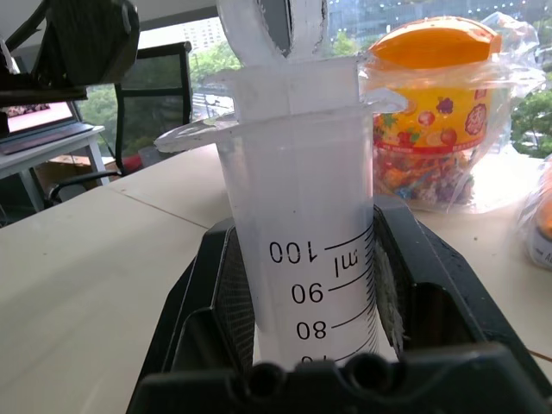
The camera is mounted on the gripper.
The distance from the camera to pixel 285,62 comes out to 68 millimetres.
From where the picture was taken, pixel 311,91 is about 69 millimetres away.
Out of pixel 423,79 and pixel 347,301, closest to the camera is pixel 347,301.
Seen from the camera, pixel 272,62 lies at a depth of 68 millimetres.
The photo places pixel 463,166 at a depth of 409 millimetres.
